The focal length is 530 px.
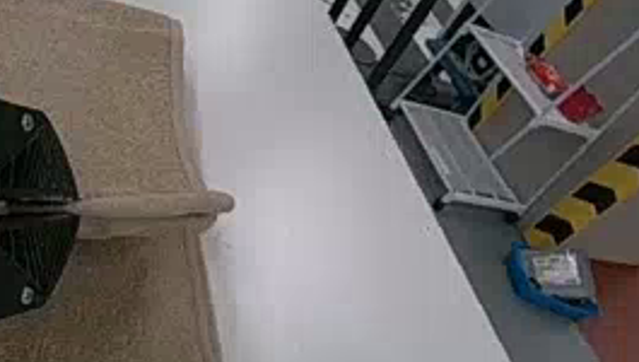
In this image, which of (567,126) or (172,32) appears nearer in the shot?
(172,32)

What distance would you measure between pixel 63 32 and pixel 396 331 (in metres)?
0.286

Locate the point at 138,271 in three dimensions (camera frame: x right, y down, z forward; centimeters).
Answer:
(-8.8, 4.4, 24.5)

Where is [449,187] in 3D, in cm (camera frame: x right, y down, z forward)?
(47.6, 2.5, 202.9)

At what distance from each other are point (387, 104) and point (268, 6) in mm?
1842

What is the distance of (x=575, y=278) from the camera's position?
189.1cm

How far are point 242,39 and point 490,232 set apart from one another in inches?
71.47

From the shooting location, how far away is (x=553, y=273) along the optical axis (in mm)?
1902

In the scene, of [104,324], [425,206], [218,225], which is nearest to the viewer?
[104,324]

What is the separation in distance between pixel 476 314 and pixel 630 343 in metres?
2.051

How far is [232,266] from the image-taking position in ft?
0.971

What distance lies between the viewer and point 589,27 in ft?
7.001

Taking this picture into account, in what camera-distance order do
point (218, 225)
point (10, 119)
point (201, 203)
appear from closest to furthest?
point (10, 119), point (201, 203), point (218, 225)

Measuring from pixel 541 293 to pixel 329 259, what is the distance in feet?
5.689

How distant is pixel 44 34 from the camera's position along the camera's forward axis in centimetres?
31.9

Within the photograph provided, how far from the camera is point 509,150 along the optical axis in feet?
7.491

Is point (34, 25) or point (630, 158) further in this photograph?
point (630, 158)

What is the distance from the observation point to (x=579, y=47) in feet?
7.086

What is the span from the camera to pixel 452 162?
2158 mm

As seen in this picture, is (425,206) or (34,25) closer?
(34,25)

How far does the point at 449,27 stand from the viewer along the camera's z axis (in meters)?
2.804

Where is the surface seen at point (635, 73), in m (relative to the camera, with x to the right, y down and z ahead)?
(1.053, -0.359, 1.922)

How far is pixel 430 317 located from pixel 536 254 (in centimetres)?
176.1
